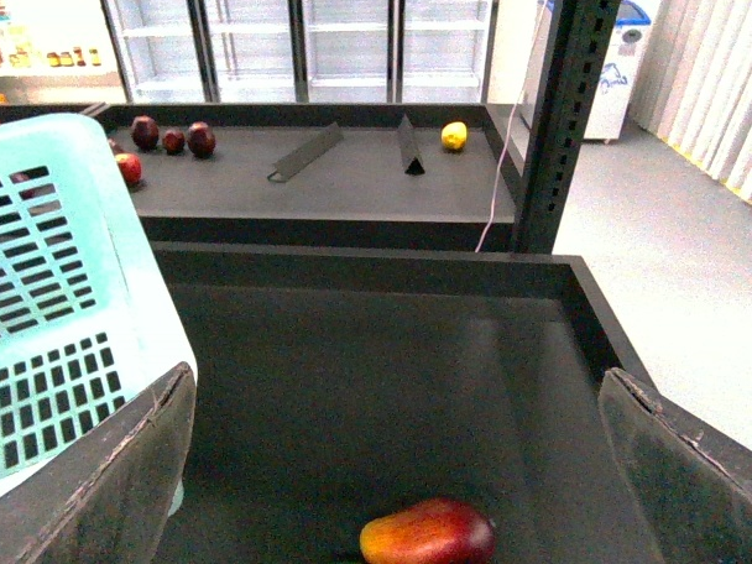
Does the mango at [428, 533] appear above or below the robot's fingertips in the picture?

below

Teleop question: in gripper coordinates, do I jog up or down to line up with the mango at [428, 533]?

down

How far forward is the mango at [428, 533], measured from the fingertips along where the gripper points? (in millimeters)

186 mm

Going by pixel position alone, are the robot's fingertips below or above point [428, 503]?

above

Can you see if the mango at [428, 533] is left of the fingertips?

no

